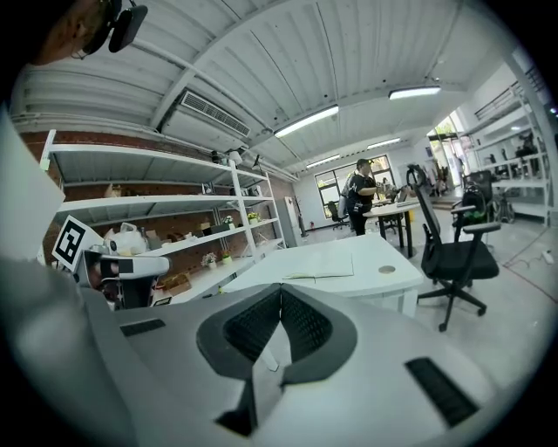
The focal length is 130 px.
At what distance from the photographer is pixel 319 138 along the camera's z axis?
3263 millimetres

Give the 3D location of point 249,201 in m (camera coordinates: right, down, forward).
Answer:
(-0.506, -0.315, 2.100)

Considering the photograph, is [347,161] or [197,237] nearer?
[197,237]

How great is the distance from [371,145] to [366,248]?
14.836 feet

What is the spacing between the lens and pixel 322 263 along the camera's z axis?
1.968 feet

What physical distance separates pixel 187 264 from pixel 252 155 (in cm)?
252.5

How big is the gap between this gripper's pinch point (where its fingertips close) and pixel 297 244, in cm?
343.1

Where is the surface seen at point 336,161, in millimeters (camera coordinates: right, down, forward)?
(2329, -2434, 4974)

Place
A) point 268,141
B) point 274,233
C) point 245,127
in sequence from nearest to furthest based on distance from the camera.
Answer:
point 245,127 < point 268,141 < point 274,233

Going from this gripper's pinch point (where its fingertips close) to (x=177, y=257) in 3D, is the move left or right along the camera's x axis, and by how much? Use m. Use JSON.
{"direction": "left", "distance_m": 1.308}

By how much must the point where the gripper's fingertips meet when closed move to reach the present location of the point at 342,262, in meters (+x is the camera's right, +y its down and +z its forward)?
(0.281, 0.133, 0.437)

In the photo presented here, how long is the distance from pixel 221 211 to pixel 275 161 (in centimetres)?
294.7

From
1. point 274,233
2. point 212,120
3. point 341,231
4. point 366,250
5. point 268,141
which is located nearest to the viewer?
point 366,250

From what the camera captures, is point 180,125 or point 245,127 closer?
point 180,125

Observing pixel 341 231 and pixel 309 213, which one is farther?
pixel 309 213

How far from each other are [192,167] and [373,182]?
256.7 centimetres

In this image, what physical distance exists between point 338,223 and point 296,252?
4.917m

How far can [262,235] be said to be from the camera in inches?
124.08

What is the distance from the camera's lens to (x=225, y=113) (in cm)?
151.3

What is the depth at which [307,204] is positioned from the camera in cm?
564.7

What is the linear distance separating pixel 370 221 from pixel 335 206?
4.780 feet

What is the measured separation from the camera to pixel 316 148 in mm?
3901

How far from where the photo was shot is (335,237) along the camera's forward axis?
152.70 inches

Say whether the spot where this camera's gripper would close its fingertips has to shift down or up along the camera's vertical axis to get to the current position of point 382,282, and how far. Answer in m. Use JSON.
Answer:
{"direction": "down", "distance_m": 0.133}

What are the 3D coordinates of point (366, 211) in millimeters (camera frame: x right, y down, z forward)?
(1391, -144, 1919)

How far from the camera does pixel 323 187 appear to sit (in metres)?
5.285

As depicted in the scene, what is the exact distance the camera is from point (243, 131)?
197.9 cm
